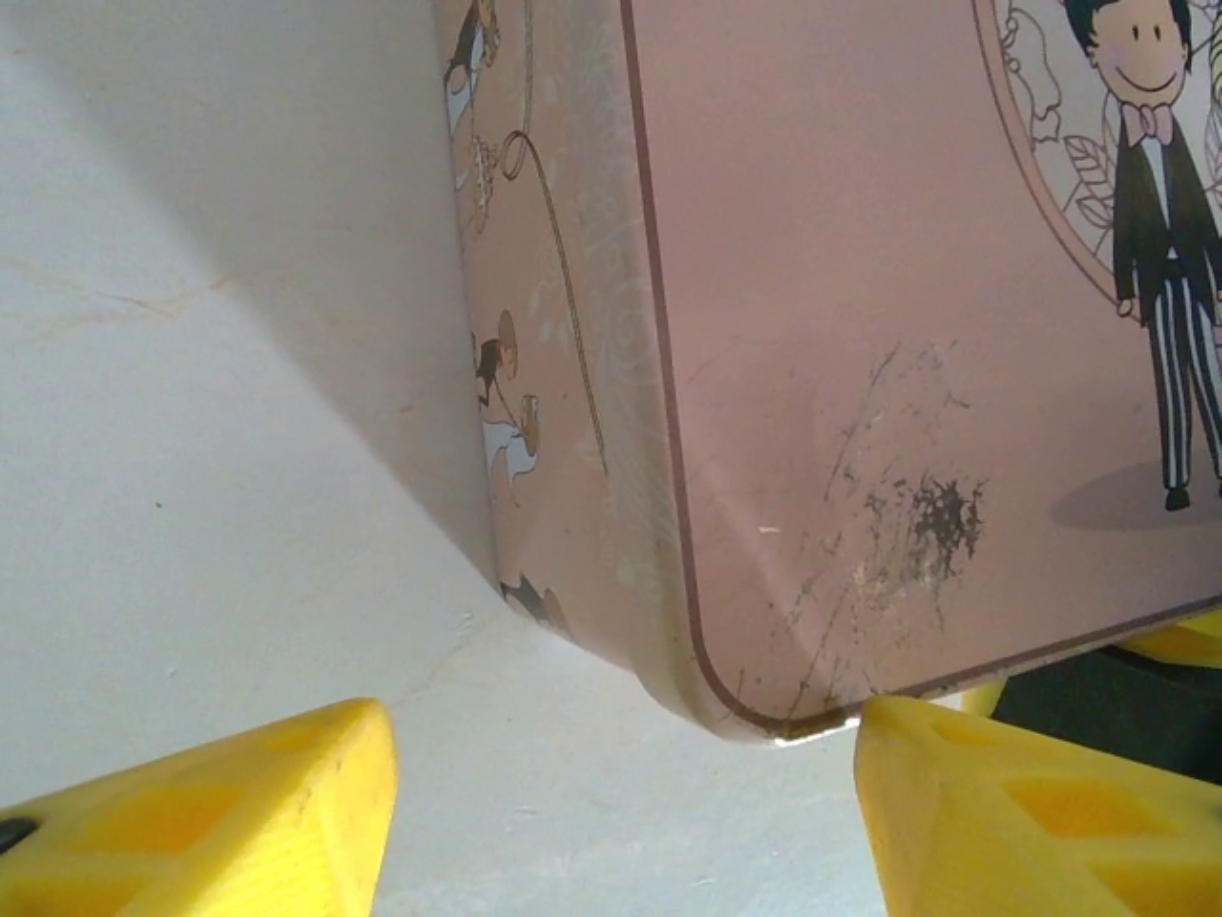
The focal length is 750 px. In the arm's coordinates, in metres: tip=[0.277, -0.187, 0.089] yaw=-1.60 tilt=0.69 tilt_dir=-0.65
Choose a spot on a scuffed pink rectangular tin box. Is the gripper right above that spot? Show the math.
Scuffed pink rectangular tin box: pixel (860, 383)
Going straight down, the gripper lands at: (475, 653)
Offset right in the image ≈ 0.032 m
Offset up in the image ≈ 0.045 m
Image right, in the arm's axes = (cos(yaw), sin(yaw)) = (cos(-1.60), sin(-1.60)) = (-0.029, -1.000)
Image up, in the arm's axes = (-sin(yaw), cos(yaw)) = (1.000, -0.029)
Move = offset right × image right + offset up × image up = 0.032 × (-0.029, -1.000) + 0.045 × (1.000, -0.029) = (0.044, -0.033) m
New position = tip + move = (0.277, -0.187) + (0.044, -0.033) = (0.321, -0.220) m
Distance to move = √(0.044² + (-0.033)²) = 0.055 m
Lined up (within 0.02 m)? 0.055 ≥ 0.02, so no
